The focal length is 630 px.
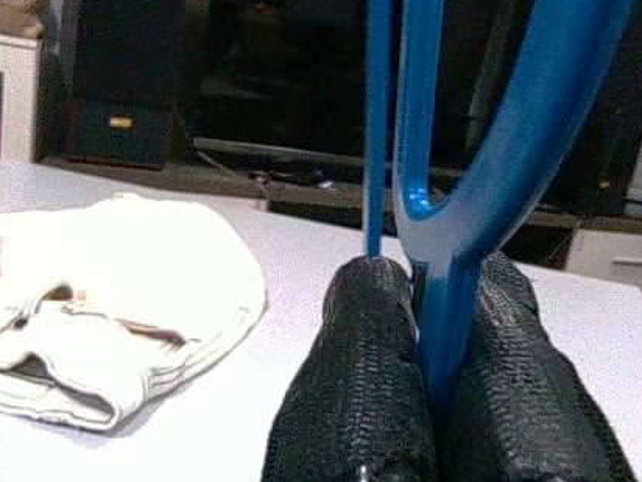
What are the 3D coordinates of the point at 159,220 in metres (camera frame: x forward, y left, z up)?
(0.702, 0.176, 0.023)

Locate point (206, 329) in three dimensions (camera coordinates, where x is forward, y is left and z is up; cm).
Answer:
(45.7, 8.1, -6.2)

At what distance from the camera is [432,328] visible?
0.07 m

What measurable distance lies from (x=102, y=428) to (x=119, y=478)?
1.22 inches

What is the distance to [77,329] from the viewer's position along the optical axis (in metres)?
0.41

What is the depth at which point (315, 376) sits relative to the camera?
0.220ft

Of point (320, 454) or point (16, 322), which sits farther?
point (16, 322)

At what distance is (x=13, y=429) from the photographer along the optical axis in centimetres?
32.8

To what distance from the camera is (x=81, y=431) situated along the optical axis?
1.096 feet

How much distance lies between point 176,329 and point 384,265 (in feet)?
1.21

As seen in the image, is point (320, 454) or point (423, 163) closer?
point (320, 454)

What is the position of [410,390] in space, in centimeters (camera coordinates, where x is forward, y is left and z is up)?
(6.4, -0.9, -1.5)

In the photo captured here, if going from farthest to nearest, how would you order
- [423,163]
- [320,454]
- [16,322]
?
1. [16,322]
2. [423,163]
3. [320,454]

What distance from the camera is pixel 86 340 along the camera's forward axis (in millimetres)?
394

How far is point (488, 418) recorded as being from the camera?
61 mm

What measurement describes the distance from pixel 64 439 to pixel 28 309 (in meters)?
0.12

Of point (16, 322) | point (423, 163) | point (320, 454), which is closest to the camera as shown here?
point (320, 454)

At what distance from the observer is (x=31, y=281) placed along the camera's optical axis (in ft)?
1.48

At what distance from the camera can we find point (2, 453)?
0.31 metres

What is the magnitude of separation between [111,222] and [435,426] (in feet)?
2.15

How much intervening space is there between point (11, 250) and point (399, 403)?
1.797 feet
